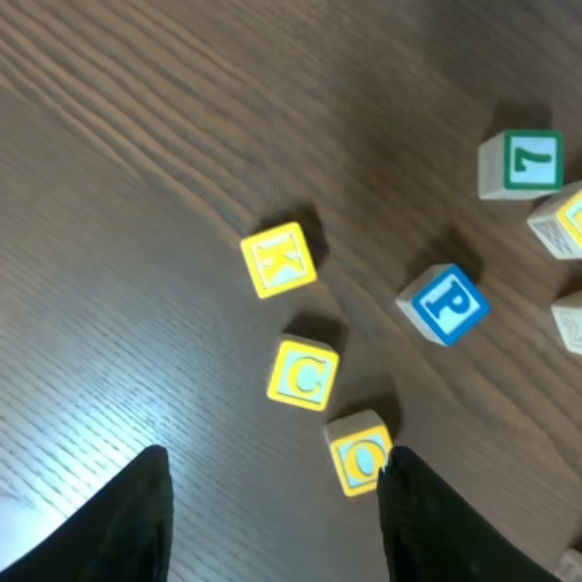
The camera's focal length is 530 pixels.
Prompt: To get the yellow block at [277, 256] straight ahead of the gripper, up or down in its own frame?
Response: Down

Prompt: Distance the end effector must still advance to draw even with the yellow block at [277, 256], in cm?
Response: About 16.5 centimeters

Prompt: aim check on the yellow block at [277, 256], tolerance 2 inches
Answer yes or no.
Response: Yes

